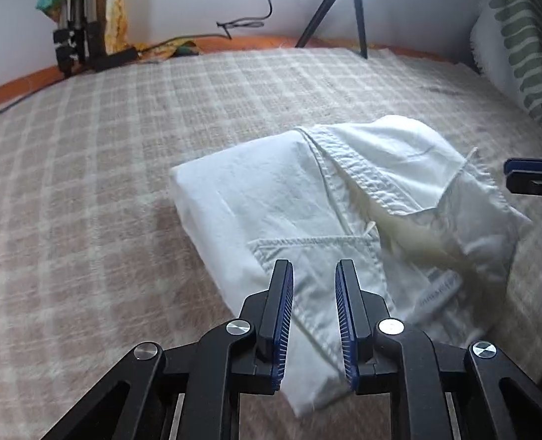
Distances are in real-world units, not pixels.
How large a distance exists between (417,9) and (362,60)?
25.6cm

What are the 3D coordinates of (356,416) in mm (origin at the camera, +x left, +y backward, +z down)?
(-48, -156, 126)

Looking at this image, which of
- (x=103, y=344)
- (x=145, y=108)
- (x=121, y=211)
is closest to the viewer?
(x=103, y=344)

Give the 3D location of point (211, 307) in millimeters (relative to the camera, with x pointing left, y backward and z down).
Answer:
(39, -186, 56)

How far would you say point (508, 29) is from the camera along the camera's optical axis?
475 mm

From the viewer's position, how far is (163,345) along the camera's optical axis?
0.169 meters

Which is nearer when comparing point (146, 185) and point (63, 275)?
point (63, 275)

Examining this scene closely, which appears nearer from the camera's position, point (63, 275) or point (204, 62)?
point (63, 275)

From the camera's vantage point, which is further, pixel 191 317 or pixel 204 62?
pixel 204 62

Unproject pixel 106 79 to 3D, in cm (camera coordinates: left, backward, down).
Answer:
(22.0, -32.0, -17.1)

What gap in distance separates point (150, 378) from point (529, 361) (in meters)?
0.292

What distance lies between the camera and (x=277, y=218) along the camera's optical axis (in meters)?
0.187

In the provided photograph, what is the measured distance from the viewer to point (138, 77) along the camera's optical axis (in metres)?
0.329

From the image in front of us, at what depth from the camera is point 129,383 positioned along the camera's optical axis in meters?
0.059

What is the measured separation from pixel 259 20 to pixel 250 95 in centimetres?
20.9

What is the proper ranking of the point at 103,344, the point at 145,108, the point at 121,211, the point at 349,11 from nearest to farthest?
the point at 103,344, the point at 121,211, the point at 145,108, the point at 349,11

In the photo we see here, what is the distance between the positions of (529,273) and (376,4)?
56.3cm

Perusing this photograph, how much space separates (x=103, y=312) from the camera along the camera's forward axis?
17.0cm

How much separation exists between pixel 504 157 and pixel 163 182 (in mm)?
455

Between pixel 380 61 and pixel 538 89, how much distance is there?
47.1 cm

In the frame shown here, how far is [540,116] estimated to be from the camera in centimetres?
49.8

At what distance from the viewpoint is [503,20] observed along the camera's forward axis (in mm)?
475

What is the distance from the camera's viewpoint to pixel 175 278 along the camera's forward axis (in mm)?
193
